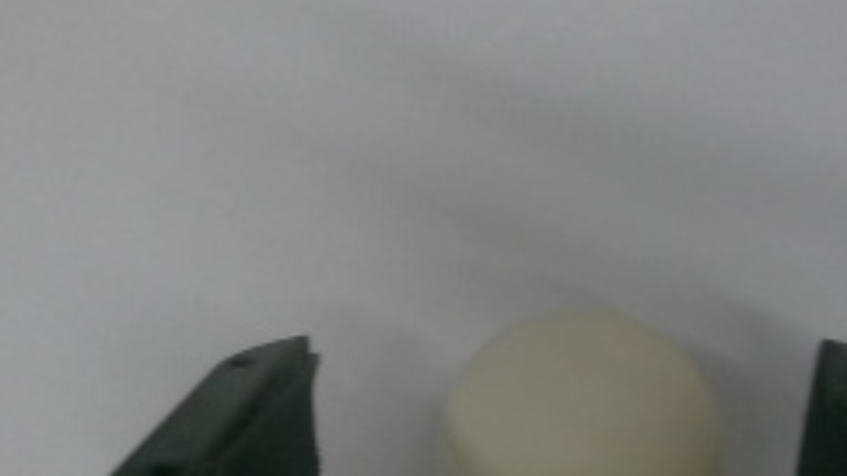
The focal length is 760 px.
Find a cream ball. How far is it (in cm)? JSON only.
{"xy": [582, 453], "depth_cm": 9.2}
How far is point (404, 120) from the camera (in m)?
0.148
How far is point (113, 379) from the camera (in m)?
0.136
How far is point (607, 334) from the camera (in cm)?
9.6
